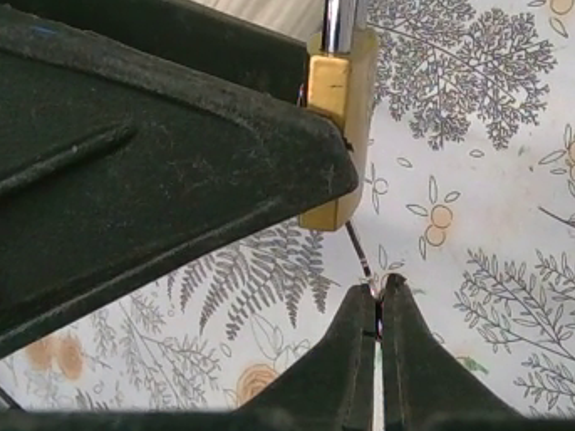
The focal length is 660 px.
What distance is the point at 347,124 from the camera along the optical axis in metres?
0.109

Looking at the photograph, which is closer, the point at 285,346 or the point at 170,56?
the point at 170,56

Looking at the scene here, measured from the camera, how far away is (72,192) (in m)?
0.112

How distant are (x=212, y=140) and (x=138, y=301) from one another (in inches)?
11.82

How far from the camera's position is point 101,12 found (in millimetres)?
146

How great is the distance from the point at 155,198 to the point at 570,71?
16.4 cm

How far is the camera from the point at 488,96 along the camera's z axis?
23.7 cm

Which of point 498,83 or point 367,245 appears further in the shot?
point 367,245

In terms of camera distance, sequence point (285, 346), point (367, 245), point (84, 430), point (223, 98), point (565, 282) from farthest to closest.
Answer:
point (285, 346) → point (367, 245) → point (565, 282) → point (223, 98) → point (84, 430)

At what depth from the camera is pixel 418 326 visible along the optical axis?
11.4 cm

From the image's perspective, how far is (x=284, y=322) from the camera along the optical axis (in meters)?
0.312

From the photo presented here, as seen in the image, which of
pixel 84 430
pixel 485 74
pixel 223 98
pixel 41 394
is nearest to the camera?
pixel 84 430

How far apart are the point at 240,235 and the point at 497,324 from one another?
0.506 feet

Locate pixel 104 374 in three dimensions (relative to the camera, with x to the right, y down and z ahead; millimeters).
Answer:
(-108, 96, 416)

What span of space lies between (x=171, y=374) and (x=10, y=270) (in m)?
0.264

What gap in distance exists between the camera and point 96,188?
111mm

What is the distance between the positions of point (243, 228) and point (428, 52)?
0.559ft

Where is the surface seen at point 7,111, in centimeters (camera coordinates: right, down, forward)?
(-4.2, -1.6, 10.7)

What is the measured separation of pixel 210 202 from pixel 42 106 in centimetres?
2.9

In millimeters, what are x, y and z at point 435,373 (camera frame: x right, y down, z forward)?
(21, 22, 92)

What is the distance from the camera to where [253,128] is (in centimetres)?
10.4

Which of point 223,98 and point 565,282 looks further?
point 565,282

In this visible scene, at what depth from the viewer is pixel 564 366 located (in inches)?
8.58
